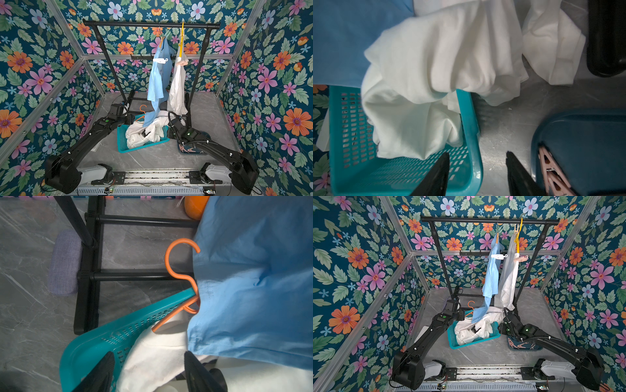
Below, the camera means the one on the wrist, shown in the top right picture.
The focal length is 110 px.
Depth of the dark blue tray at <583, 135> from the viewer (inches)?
6in.

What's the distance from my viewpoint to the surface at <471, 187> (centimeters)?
11cm.

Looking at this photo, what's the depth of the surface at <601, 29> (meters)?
0.15m.

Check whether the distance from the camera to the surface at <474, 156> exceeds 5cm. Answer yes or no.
Yes.

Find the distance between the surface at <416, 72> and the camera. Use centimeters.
9cm.

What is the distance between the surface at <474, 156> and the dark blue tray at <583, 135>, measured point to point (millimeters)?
167mm.

